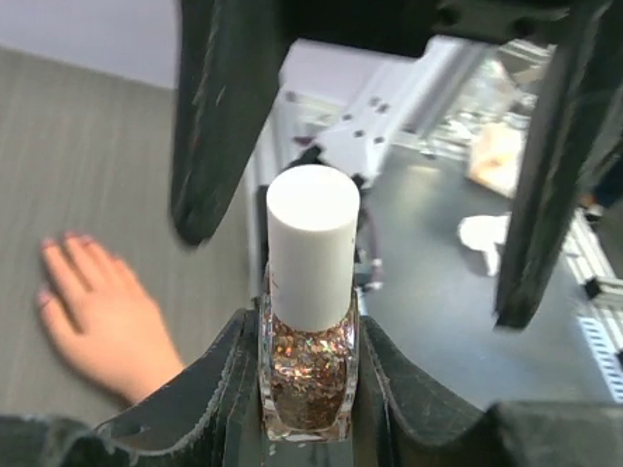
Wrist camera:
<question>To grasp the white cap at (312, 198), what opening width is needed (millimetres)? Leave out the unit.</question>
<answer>14</answer>
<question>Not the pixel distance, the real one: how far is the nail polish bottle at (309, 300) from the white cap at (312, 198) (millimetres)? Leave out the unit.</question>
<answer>20</answer>
